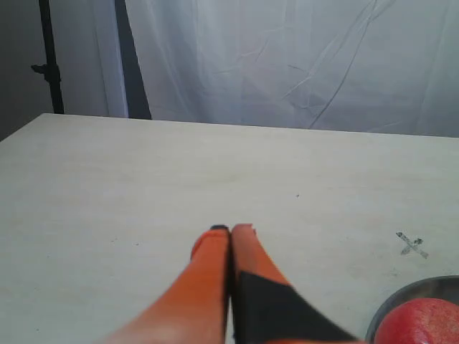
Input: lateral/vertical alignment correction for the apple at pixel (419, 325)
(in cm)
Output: right: 13.9 cm, then down: 13.6 cm
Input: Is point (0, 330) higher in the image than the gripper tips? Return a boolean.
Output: false
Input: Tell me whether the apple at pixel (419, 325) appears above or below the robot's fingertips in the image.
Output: below
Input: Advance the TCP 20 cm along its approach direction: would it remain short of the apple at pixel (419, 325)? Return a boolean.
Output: false
